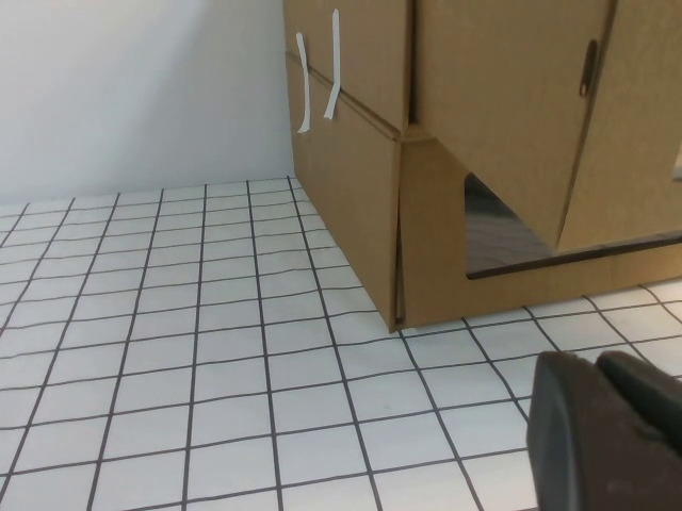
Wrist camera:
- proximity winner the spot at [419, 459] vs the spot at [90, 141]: The spot at [419, 459]
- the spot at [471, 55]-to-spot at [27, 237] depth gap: 369 mm
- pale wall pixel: [139, 95]
